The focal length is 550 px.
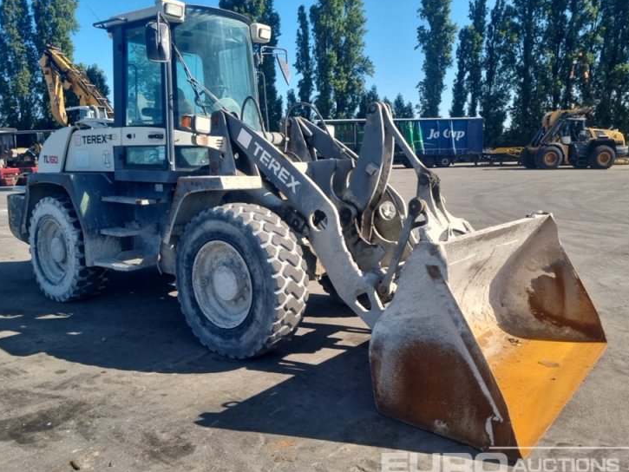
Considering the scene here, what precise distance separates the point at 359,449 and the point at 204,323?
201cm

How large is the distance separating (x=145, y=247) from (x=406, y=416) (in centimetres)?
363

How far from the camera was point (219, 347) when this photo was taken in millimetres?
4540

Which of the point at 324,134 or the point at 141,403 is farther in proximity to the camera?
the point at 324,134

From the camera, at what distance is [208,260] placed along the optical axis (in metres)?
4.71

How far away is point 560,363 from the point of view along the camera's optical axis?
400 centimetres

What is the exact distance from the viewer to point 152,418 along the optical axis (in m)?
3.59

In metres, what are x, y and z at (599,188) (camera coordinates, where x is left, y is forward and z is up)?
(-9.45, 18.02, 1.57)

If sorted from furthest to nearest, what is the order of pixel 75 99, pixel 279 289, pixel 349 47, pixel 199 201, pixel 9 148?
pixel 349 47 > pixel 9 148 > pixel 75 99 > pixel 199 201 > pixel 279 289

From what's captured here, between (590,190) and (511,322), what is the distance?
15.0m

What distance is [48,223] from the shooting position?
650cm

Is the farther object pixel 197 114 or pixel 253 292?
pixel 197 114

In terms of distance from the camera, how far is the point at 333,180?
515 cm

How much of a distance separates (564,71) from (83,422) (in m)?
42.7

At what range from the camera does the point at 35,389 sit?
13.4 feet

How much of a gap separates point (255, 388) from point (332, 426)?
0.78 metres

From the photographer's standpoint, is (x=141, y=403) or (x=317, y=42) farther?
(x=317, y=42)

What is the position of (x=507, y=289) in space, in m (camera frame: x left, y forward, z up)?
(-1.66, 4.68, -0.46)

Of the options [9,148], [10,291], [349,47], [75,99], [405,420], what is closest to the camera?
[405,420]

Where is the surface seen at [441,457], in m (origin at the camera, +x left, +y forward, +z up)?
(-0.71, 3.06, -1.24)

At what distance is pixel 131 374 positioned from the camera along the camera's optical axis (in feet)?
14.2

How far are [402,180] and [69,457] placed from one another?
21047mm

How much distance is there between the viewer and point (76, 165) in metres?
6.49
